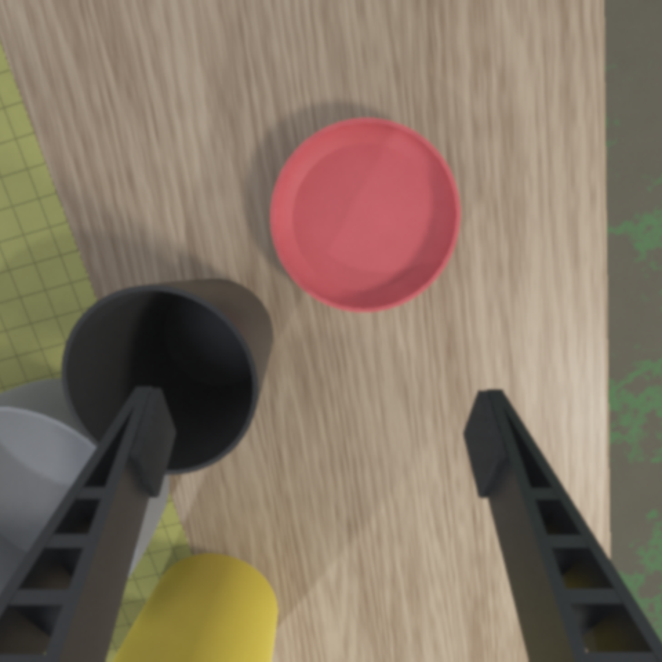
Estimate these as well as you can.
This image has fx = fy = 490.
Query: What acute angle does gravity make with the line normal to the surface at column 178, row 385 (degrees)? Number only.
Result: 85
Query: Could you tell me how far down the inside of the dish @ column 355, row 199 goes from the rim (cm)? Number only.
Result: 1.1
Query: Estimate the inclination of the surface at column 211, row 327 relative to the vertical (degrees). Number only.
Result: 90
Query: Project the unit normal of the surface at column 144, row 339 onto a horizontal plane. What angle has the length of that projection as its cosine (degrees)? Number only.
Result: 5
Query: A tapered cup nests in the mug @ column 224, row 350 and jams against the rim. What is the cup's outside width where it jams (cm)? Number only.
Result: 6.8
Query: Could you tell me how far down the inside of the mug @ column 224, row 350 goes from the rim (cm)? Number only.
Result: 7.7
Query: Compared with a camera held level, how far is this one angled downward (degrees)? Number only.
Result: 77
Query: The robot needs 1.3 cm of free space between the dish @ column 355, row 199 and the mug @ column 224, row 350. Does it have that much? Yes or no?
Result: yes
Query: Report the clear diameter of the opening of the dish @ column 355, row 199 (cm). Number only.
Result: 8.3
